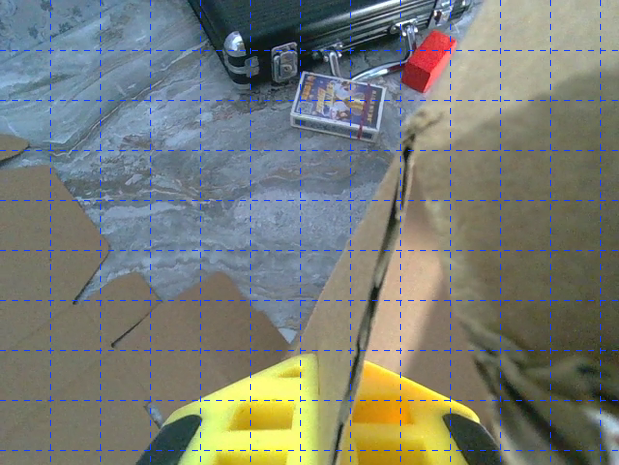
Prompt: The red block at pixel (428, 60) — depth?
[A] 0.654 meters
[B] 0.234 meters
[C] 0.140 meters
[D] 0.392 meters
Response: D

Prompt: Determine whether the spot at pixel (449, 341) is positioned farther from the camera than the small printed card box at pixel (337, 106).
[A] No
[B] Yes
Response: A

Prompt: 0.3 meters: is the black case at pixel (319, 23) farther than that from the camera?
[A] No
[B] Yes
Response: B

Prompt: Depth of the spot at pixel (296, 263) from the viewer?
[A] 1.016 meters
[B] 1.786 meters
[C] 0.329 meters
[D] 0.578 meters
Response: C

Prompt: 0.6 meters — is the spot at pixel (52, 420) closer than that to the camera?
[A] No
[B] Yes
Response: B

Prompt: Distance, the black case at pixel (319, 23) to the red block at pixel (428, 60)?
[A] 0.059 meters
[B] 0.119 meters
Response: B

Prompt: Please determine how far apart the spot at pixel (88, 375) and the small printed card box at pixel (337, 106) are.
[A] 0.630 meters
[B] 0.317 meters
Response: B

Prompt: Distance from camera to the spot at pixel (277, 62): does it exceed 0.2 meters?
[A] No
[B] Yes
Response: B

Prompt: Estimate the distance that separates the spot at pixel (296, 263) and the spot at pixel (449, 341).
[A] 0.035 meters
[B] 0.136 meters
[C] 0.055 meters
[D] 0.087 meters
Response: B

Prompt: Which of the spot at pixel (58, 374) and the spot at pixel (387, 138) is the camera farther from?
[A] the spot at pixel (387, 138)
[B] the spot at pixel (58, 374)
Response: A

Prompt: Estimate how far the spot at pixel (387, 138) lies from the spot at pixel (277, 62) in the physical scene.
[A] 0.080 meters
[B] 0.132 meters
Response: B

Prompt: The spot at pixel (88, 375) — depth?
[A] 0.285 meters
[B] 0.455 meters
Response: A

